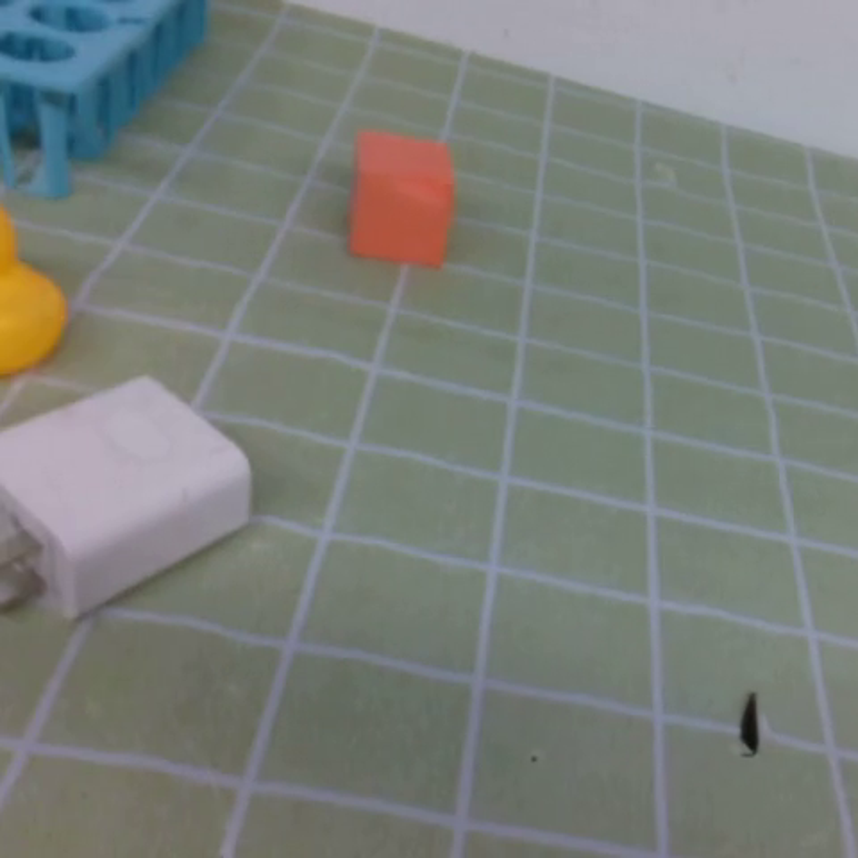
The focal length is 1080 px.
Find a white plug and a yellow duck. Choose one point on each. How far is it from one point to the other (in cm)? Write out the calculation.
White plug: at (120, 483), depth ≈ 26.3 cm
Yellow duck: at (33, 304), depth ≈ 31.9 cm
Difference across the image ≈ 7.0 cm
Depth difference = 31.9 − 26.3 = 5.6 cm
Distance = √(difference across the image² + depth difference²) = √(7.0² + 5.6²) = 9.0 cm
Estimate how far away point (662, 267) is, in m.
0.476
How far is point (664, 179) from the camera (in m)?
0.545
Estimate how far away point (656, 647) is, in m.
0.305
